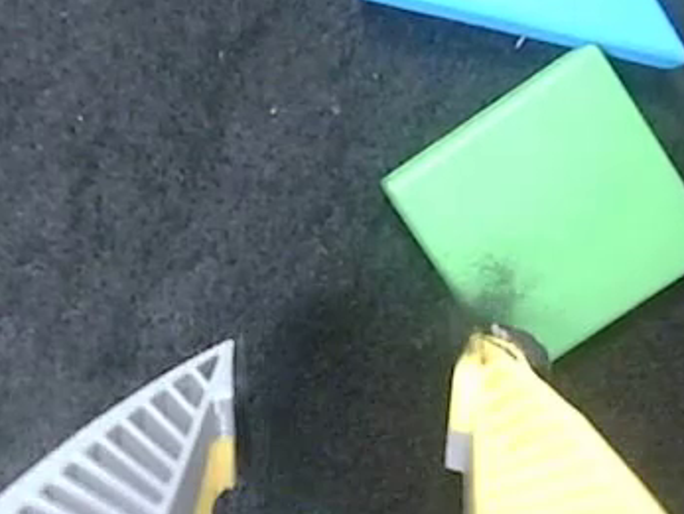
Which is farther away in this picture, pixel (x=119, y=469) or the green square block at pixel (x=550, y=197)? The green square block at pixel (x=550, y=197).
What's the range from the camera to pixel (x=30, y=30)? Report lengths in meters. 0.127 m.
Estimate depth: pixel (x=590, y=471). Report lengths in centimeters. 10.0 cm.
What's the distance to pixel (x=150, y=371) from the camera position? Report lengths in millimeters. 133 mm.
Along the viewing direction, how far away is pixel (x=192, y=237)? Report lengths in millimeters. 132 mm.
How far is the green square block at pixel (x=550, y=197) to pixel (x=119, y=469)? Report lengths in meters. 0.069 m.
